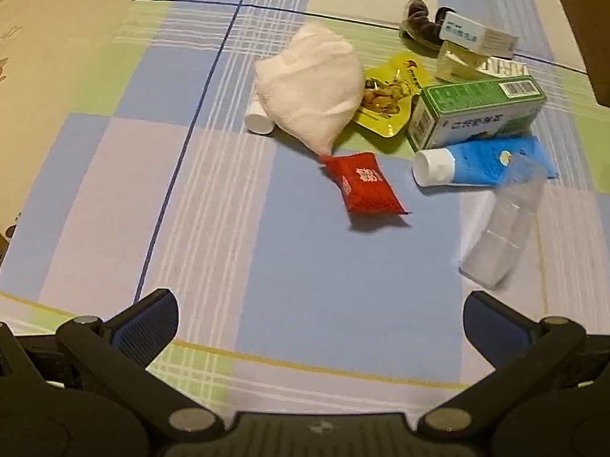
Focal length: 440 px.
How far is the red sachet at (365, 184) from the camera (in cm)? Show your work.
True size ≈ 3.3 cm
Opposite edges: (343, 197), (382, 174)
Size in pixels = sqrt((382 - 343)^2 + (197 - 174)^2) = 45 px
Depth = focal length * true size / size in pixels = 440 * 3.3 / 45 = 32.3 cm
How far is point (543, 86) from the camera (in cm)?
42.0
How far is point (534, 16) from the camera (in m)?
0.488
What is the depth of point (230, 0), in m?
0.437
